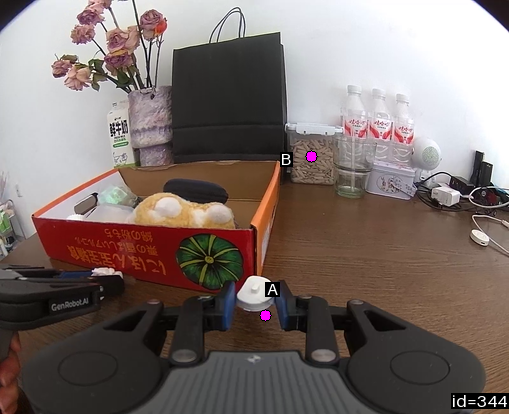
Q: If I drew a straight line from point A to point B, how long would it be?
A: 35.5 cm
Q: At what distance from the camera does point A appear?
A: 18.3 cm
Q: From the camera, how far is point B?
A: 44.5 cm
